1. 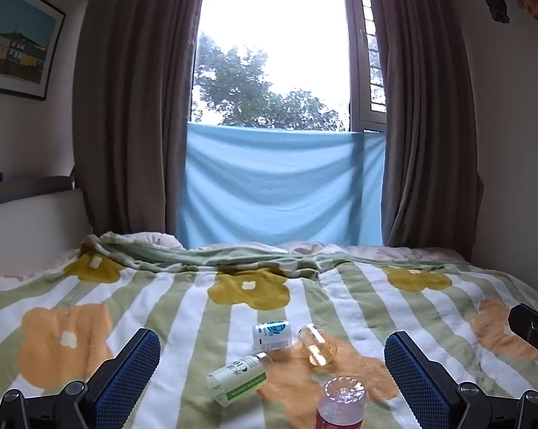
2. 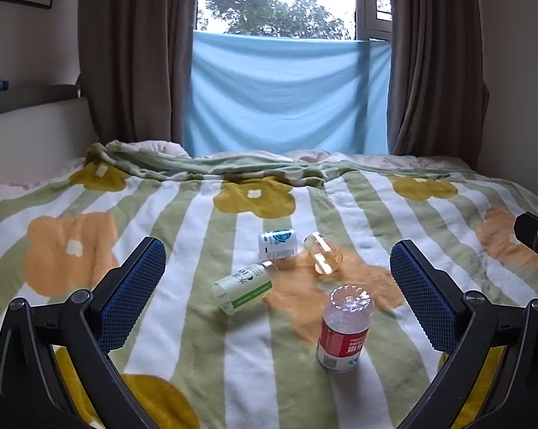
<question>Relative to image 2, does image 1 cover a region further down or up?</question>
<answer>up</answer>
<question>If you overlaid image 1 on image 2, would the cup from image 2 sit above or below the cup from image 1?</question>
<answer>above</answer>
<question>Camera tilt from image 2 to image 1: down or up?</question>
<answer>up</answer>
